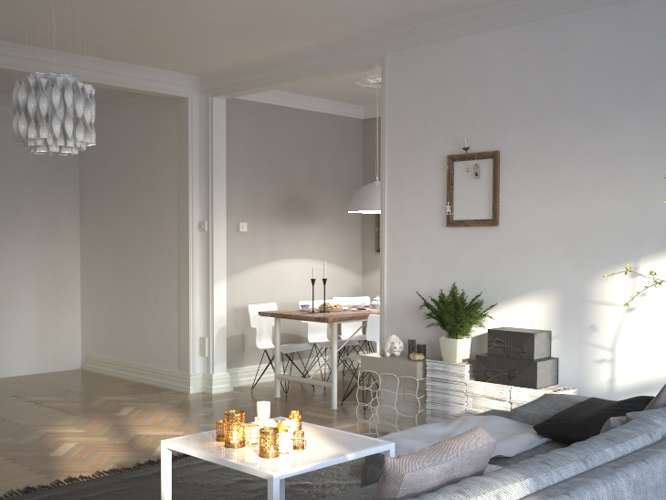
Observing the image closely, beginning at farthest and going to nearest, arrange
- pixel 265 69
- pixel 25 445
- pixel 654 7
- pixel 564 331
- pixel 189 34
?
pixel 265 69 > pixel 189 34 > pixel 25 445 > pixel 564 331 > pixel 654 7

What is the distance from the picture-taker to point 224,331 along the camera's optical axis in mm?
7250

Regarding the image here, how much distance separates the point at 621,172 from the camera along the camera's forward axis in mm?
4534

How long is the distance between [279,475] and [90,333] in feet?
19.7

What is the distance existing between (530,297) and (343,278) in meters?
3.81

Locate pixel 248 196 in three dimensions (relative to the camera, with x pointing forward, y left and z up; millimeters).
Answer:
(7646, 791, 497)

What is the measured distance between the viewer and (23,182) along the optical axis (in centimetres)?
812

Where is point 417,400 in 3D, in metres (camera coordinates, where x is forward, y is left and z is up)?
(5.50, -0.58, -1.03)

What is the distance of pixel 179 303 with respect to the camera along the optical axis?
23.9 feet

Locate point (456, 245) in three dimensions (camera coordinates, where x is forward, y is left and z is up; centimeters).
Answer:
(532, -81, 3)

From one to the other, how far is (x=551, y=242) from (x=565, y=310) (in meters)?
0.41

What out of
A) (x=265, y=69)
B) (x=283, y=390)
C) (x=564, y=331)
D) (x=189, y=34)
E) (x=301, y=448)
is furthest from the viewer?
(x=283, y=390)

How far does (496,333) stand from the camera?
4.86 meters

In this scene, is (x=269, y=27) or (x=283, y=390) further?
(x=283, y=390)

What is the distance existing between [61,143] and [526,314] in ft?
9.49

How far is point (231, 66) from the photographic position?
6.72 meters

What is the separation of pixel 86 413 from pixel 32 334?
2256 mm

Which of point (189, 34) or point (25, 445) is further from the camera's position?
point (189, 34)

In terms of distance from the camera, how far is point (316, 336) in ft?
25.7

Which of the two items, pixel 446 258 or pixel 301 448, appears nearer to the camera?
pixel 301 448

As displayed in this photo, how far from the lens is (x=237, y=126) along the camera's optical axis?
7.54m

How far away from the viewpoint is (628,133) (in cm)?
451

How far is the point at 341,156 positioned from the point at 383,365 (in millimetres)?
3633
